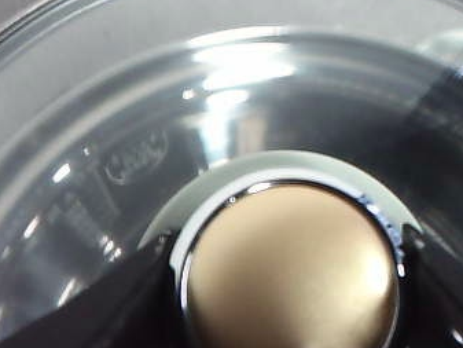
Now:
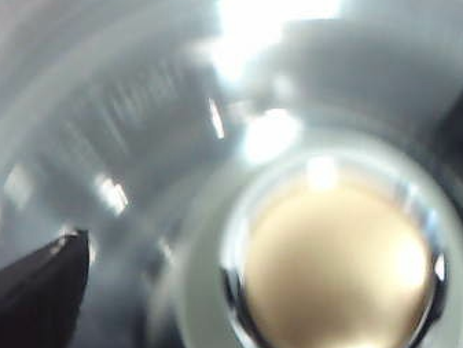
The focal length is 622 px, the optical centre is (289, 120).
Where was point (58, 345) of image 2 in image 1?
on the gripper
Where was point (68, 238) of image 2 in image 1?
on the gripper
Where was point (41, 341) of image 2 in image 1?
on the gripper
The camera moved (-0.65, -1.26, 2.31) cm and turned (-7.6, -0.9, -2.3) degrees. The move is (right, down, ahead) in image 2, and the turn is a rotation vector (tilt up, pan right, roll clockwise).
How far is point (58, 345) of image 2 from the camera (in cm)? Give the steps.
Same point in image 1: it moves with the camera, so can't triangulate
Estimated depth ≈ 11.6 cm
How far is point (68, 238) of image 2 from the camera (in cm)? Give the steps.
Same point in image 1: it moves with the camera, so can't triangulate
Estimated depth ≈ 12.3 cm
